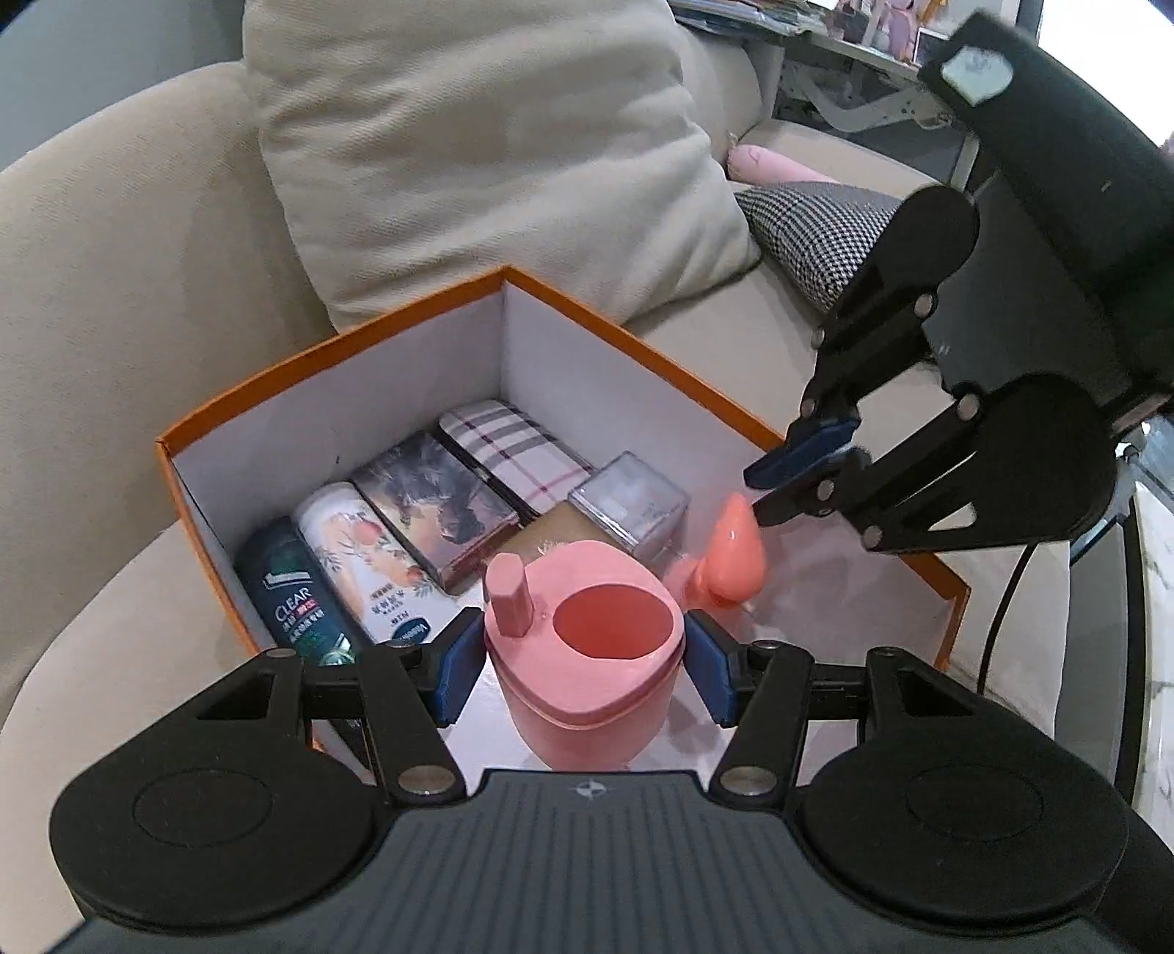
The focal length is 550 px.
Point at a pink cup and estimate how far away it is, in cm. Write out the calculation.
Location: (587, 660)
Opposite edges: (493, 665), (685, 646)
Span in pixels = √((685 − 493)² + (665 − 646)²) = 193 px
Actual span ≈ 4.7 cm
Distance from the camera = focal length × actual span / span in pixels = 550 × 4.7 / 193 = 13.4 cm
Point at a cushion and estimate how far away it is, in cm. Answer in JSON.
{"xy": [478, 145], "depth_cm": 31.5}
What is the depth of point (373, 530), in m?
0.285
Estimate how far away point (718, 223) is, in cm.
46.6
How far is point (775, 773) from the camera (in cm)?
6.1
